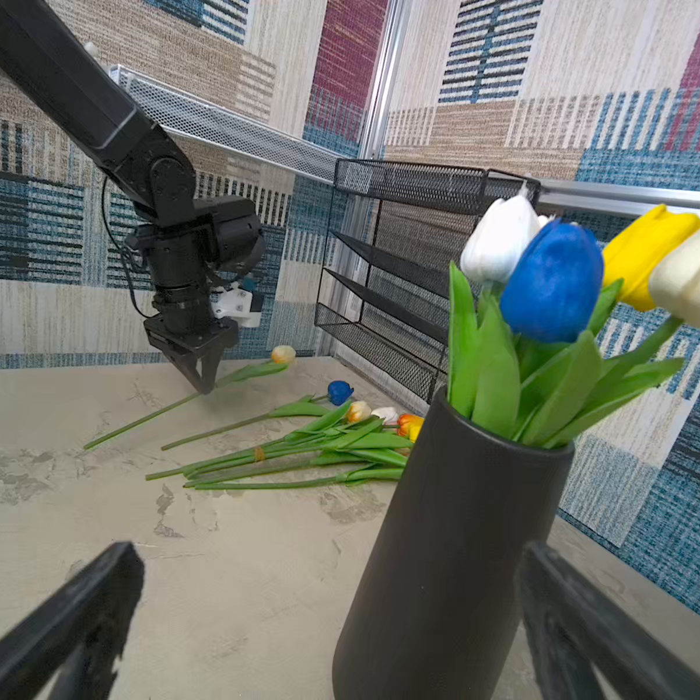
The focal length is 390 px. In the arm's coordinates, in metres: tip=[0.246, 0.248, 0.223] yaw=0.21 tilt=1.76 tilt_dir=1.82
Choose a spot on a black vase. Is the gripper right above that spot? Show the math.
Black vase: at (454, 546)
Spot straight below the gripper: below the picture
Gap right in the picture ≈ 0.076 m
Gap up in the picture ≈ 0.085 m
Picture right, in the arm's axes = (cos(yaw), sin(yaw)) = (cos(0.21), sin(0.21)) = (0.978, 0.208)
Picture up, in the arm's axes = (-sin(yaw), cos(yaw)) = (-0.208, 0.978)
Move = gap right × picture right + gap up × picture up = 0.076 × (0.978, 0.208) + 0.085 × (-0.208, 0.978) = (0.057, 0.099) m
New position = tip + move = (0.246, 0.248) + (0.057, 0.099) = (0.303, 0.347) m
Distance to move = √(0.057² + 0.099²) = 0.114 m
Lined up (within 0.02 m)? 0.114 ≥ 0.02, so no
